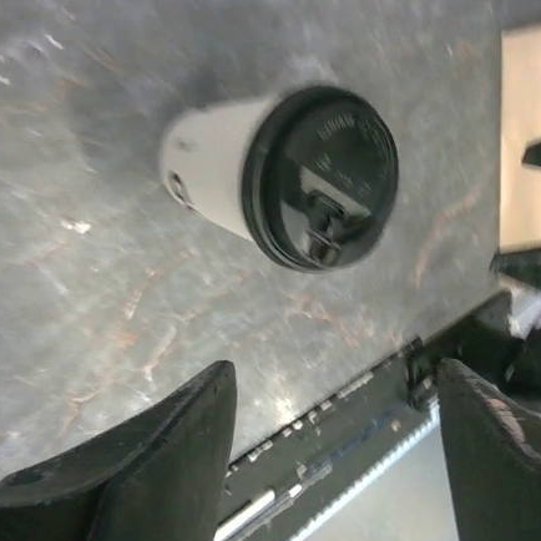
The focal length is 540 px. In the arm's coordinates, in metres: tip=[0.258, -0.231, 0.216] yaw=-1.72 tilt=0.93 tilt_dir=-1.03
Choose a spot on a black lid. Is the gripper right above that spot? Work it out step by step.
Black lid: pixel (319, 180)
Where the gripper would land: (57, 245)
Error right in the image ≈ 0.075 m
Error up in the image ≈ 0.037 m
Image right, in the arm's axes = (cos(yaw), sin(yaw)) = (cos(-1.72), sin(-1.72)) = (-0.149, -0.989)
Image up, in the arm's axes = (-sin(yaw), cos(yaw)) = (0.989, -0.149)
Move = error right × image right + error up × image up = 0.075 × (-0.149, -0.989) + 0.037 × (0.989, -0.149) = (0.025, -0.080) m
Goal = tip + move = (0.258, -0.231) + (0.025, -0.080) = (0.283, -0.311) m
Length of the move = √(0.025² + (-0.080)²) = 0.084 m
Lined up (within 0.02 m)? 0.084 ≥ 0.02, so no
